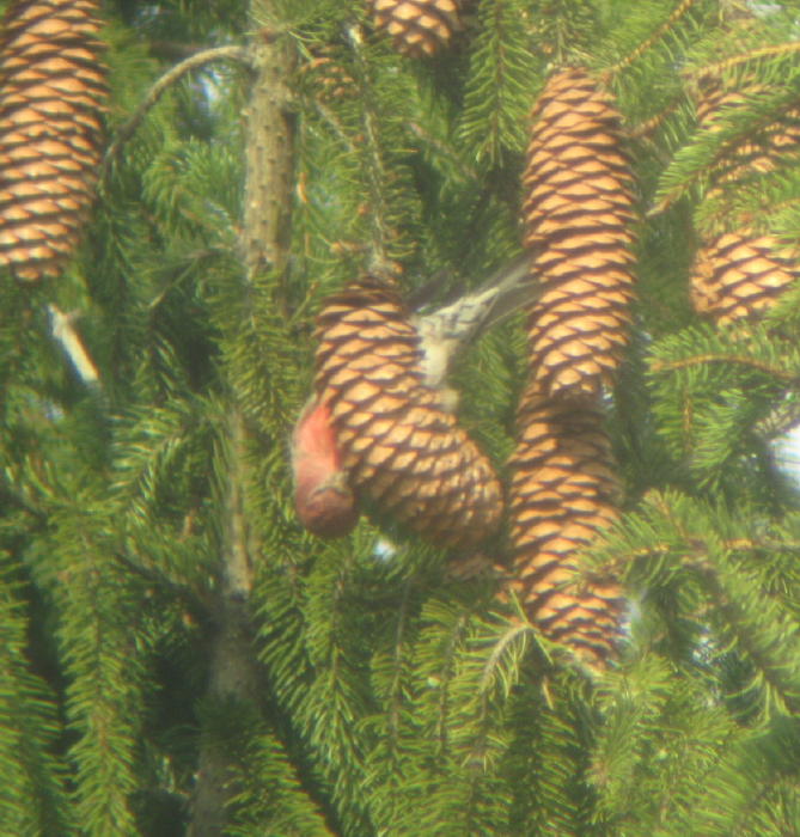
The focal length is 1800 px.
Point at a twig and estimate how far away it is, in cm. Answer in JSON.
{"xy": [163, 87], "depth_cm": 82.5}
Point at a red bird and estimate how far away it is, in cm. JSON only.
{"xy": [433, 366], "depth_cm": 74.5}
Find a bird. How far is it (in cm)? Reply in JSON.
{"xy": [398, 410], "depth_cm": 70.0}
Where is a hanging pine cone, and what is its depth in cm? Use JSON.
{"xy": [578, 233], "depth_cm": 75.1}
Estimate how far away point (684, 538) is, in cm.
65.2
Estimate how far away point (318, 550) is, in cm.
73.4
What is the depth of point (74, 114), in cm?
78.8
